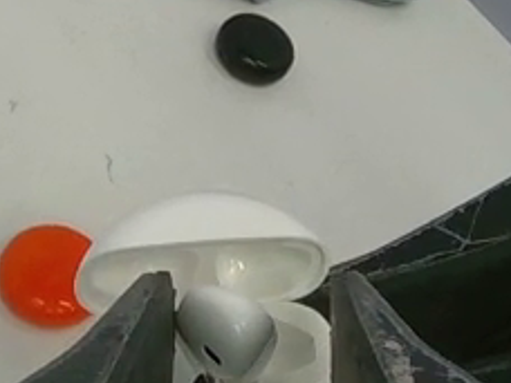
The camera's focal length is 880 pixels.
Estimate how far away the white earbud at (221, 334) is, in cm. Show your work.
Physical size ~ 1.4 cm
Edge pixels: (201, 366), (246, 299)
Size in pixels = sqrt((246 - 201)**2 + (366 - 299)**2) = 81 px
Distance from the camera = focal length * physical size / size in pixels = 880 * 1.4 / 81 = 15.2 cm
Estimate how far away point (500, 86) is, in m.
0.641
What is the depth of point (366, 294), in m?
0.130
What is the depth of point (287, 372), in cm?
15.9
